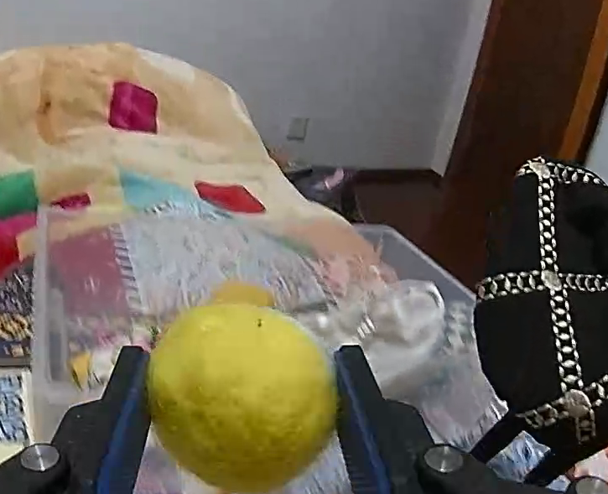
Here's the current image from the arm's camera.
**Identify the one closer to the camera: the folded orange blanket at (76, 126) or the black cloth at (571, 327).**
The black cloth.

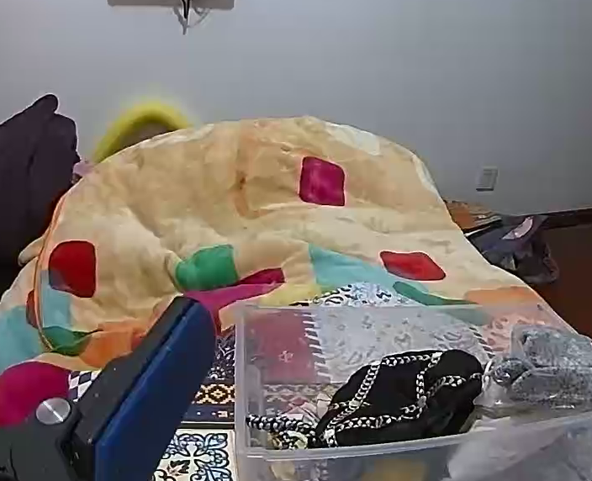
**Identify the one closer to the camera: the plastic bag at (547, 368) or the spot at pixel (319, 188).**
The plastic bag at (547, 368).

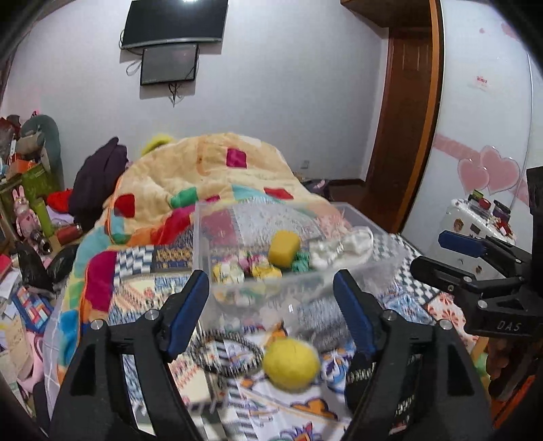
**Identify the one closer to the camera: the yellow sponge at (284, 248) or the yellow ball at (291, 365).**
The yellow ball.

